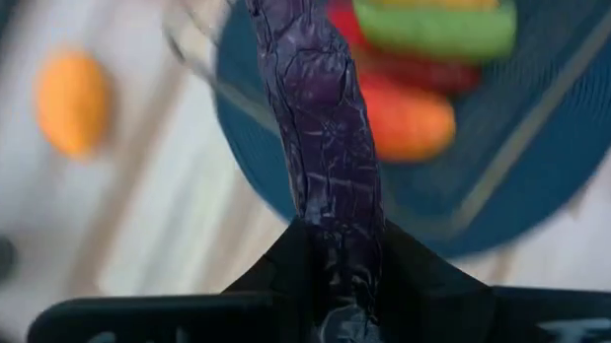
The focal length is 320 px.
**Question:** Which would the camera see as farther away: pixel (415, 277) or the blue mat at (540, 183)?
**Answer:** blue mat at (540, 183)

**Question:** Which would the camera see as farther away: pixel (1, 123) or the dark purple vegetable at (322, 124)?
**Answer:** pixel (1, 123)

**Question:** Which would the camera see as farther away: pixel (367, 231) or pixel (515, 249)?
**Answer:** pixel (515, 249)

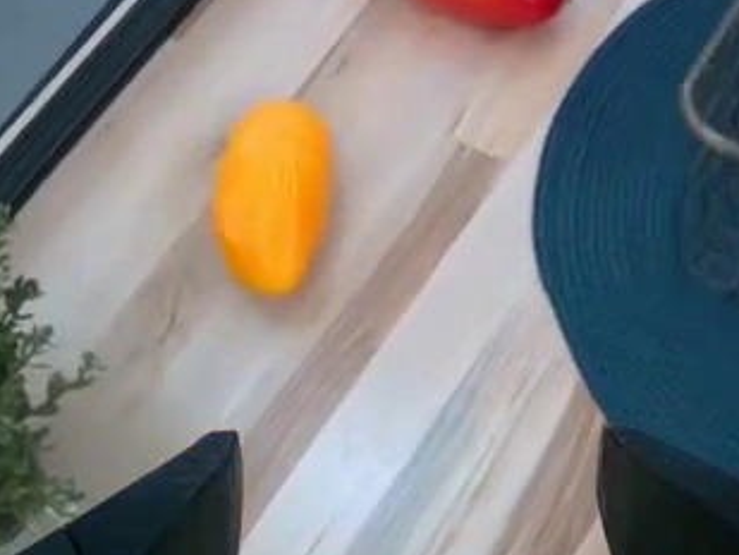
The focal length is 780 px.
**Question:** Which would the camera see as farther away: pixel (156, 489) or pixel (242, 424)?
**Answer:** pixel (242, 424)

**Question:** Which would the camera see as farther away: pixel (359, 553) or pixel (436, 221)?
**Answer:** pixel (436, 221)

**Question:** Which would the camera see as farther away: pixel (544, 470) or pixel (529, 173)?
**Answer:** pixel (529, 173)

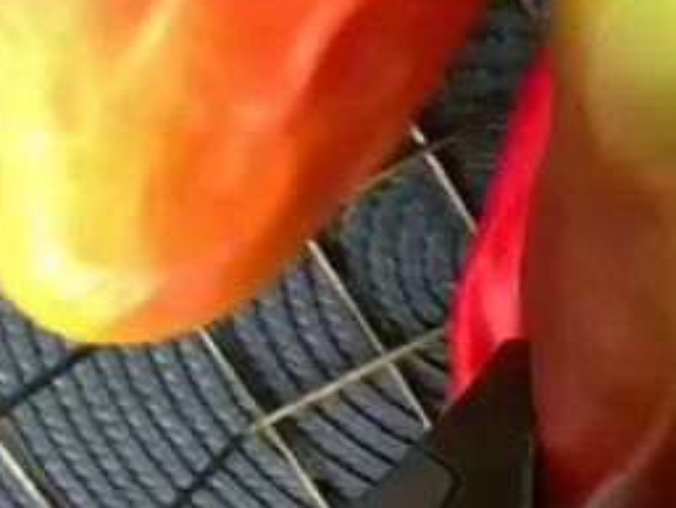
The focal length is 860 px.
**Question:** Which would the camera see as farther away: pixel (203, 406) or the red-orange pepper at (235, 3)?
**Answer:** pixel (203, 406)

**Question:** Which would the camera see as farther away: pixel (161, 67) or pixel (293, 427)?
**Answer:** pixel (293, 427)

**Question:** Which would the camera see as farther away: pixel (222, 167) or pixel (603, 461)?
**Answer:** pixel (222, 167)

